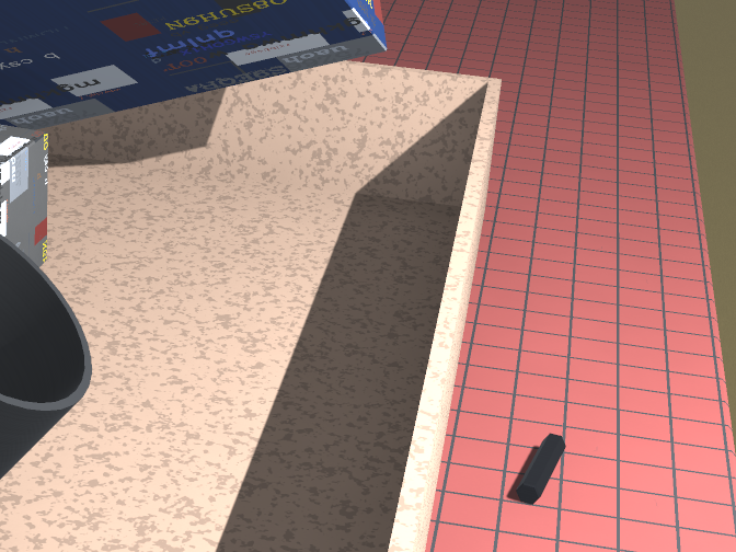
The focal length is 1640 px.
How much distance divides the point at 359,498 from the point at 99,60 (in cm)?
25.0

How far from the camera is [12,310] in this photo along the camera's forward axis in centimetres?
55.4

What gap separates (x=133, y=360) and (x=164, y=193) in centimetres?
19.7

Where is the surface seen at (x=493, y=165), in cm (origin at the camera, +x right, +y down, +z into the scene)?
(7.4, -6.5, 96.8)

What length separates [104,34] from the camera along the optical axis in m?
0.70

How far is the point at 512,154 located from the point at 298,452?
1.305ft

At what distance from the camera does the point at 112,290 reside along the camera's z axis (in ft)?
2.48

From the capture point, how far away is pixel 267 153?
896 millimetres

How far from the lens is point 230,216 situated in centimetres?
85.1

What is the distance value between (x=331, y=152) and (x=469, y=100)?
81mm

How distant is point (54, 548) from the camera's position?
1.837ft

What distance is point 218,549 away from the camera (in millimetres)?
569

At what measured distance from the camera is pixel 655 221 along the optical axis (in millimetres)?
907

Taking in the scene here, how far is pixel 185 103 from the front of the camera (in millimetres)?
891

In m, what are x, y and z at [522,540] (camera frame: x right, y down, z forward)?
(0.056, 0.096, 0.598)

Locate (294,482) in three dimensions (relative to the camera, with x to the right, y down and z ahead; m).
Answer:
(-0.028, 0.077, 0.614)
